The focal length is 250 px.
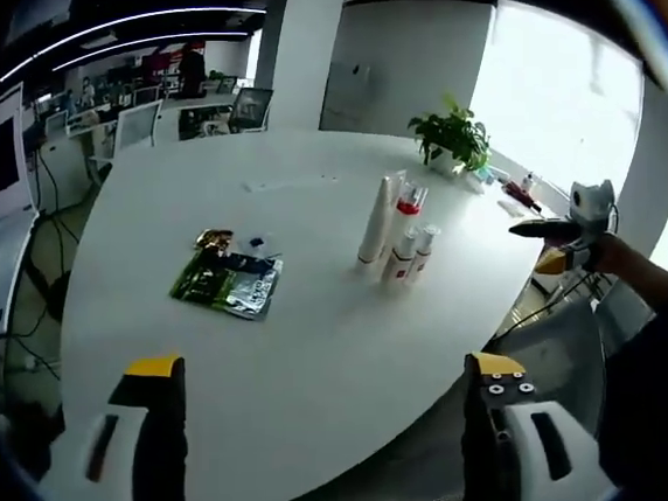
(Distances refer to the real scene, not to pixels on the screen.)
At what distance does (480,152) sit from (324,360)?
41.49 inches

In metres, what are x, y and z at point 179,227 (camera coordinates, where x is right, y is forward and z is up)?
(-0.313, 0.427, 0.046)

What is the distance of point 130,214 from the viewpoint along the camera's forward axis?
42.8 centimetres

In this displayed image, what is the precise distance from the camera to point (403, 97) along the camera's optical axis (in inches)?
98.69

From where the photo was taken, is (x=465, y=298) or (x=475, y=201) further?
(x=475, y=201)

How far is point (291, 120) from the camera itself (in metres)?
2.721

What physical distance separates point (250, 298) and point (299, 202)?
0.301 metres

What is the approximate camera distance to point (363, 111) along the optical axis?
3036mm

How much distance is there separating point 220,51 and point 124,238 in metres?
5.717

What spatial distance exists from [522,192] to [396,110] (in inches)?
82.56

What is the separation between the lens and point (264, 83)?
2.401 meters

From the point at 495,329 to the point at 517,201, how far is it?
45.24 inches

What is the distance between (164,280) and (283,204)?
31.7 centimetres

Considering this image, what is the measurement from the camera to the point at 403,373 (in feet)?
0.958

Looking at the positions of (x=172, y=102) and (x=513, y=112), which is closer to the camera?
(x=513, y=112)

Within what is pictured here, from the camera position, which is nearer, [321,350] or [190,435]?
[190,435]

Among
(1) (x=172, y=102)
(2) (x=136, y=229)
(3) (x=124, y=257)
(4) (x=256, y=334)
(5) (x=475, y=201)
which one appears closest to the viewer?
(4) (x=256, y=334)

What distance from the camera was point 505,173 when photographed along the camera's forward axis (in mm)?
1375

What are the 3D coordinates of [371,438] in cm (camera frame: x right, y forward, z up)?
(4.5, 21.8, -21.4)

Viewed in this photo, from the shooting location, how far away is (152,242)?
1.246ft

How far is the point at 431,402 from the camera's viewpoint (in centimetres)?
26.0

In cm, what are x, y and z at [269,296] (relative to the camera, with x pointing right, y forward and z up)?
(-9.5, 35.0, -6.7)

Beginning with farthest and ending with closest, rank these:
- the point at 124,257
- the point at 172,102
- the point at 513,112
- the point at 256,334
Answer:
the point at 172,102
the point at 513,112
the point at 124,257
the point at 256,334
